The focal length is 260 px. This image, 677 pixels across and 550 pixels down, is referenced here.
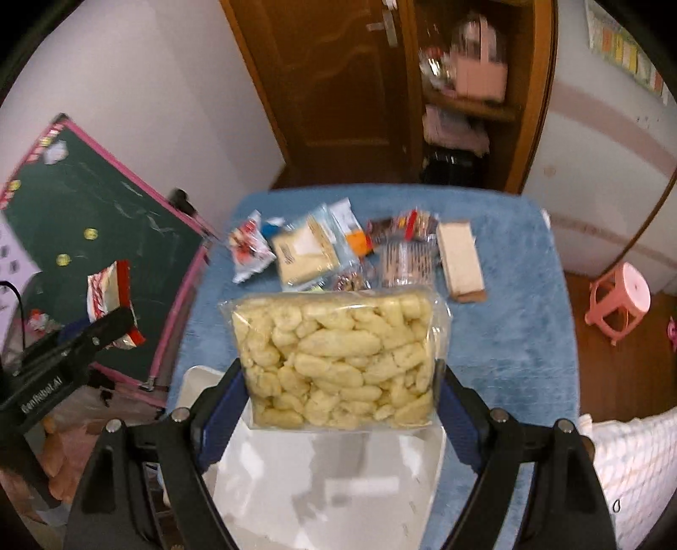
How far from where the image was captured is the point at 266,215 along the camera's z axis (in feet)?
1.721

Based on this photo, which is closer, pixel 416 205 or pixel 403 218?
pixel 403 218

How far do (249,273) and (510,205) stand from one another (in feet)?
1.685

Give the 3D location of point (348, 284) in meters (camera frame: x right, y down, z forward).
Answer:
(0.014, -0.010, 0.382)

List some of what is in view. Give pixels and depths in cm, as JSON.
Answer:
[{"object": "puff bag", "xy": [338, 355], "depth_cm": 9.7}, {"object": "white tray", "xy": [329, 486], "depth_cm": 26.9}]

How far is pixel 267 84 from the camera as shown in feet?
3.636

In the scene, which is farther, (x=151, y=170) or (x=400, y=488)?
(x=151, y=170)

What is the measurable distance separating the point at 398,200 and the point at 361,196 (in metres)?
0.075

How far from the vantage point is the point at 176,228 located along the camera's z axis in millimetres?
640

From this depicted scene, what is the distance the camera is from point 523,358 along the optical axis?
0.953 ft

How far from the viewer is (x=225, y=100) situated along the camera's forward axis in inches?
37.23

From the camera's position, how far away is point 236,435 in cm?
32.2

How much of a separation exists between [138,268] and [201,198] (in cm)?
59.9

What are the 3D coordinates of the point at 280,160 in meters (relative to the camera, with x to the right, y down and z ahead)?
(-0.396, -0.882, 1.562)

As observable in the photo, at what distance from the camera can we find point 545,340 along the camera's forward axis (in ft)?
0.954

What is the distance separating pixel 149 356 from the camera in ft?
1.861

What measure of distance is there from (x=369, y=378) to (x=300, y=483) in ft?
0.960

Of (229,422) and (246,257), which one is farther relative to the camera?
(246,257)
